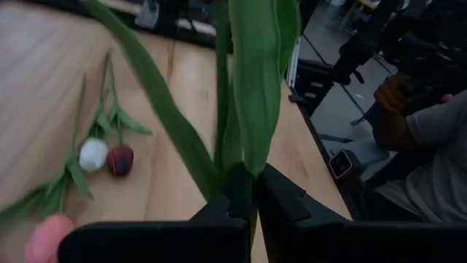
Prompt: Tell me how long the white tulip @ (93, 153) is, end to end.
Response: Estimated 4.8cm.

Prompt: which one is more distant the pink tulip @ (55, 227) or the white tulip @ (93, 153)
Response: The white tulip, it's more distant.

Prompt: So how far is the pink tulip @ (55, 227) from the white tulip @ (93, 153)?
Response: Close to 9.8cm.

